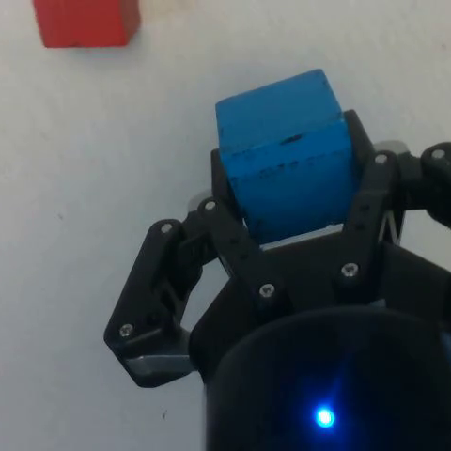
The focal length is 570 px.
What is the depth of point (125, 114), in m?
0.40
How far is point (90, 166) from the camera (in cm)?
42.4
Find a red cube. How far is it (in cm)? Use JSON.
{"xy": [86, 21], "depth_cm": 31.2}
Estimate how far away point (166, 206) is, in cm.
44.0
